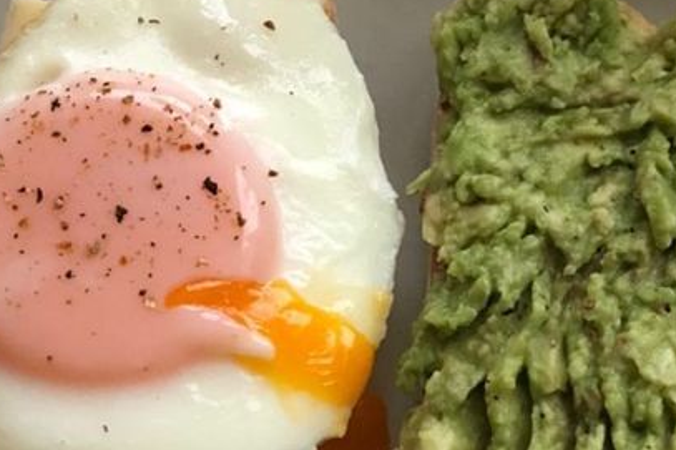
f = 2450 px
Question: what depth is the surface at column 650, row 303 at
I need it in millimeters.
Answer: 367 mm or so.

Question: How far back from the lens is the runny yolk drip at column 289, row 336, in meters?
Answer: Looks like 0.373 m.

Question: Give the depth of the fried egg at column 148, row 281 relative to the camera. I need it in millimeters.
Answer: Maybe 373 mm.

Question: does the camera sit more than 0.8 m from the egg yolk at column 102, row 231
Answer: nope

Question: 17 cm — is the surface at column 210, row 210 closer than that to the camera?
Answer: nope

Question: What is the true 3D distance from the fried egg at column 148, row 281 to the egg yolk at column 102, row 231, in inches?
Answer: About 0.4 in apart.

